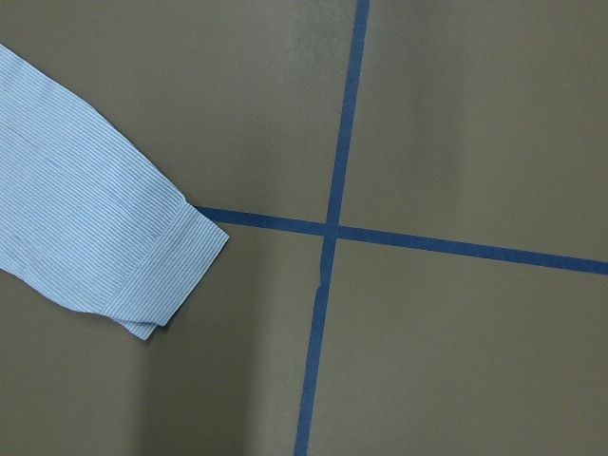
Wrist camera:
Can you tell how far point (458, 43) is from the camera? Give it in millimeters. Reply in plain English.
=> The camera sees point (458, 43) at a depth of 347 mm.
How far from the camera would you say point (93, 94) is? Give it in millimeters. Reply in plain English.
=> From the viewpoint of this photo, point (93, 94) is 348 mm away.
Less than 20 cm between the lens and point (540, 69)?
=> no
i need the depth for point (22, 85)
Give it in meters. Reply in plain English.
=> From the lens, point (22, 85) is about 0.347 m away.
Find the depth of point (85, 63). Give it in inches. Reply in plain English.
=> The estimated depth of point (85, 63) from the camera is 13.7 in.
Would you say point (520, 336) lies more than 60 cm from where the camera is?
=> no
